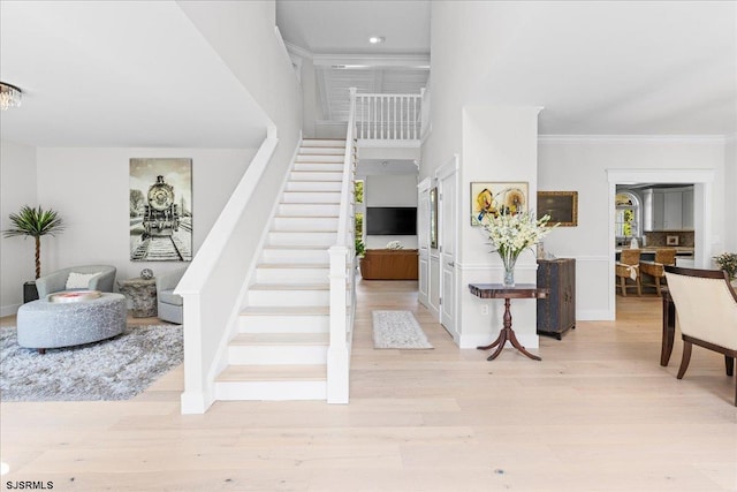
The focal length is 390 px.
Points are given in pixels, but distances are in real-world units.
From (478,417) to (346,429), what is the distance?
89cm

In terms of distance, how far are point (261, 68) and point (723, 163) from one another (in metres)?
6.32

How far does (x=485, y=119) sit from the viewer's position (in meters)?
4.08

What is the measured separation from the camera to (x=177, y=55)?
2.83 metres

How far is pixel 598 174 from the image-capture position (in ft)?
18.2

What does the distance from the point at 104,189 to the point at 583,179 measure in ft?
24.1

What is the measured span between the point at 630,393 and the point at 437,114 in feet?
13.0

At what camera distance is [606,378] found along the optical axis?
333 centimetres

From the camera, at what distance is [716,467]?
2.10 m

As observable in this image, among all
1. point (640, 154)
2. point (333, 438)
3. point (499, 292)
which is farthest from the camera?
point (640, 154)

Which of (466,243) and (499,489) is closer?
(499,489)

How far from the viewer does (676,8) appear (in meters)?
2.21

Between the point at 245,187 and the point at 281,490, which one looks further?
the point at 245,187

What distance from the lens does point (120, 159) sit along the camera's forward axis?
6.35 metres

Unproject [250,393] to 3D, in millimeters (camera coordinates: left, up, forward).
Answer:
(875, -1092, 2912)

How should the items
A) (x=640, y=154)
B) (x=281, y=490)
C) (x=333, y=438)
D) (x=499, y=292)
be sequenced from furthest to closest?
(x=640, y=154), (x=499, y=292), (x=333, y=438), (x=281, y=490)

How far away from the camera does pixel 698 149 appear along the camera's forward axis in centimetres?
550

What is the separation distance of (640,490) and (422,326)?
329cm

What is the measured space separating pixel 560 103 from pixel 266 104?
3117mm

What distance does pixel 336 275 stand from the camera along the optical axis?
114 inches

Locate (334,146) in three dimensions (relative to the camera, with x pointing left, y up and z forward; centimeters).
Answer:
(58, 168, 665)

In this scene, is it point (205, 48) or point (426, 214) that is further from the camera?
point (426, 214)

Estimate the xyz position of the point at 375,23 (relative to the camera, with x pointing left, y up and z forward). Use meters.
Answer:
(-0.12, 3.71, 6.55)
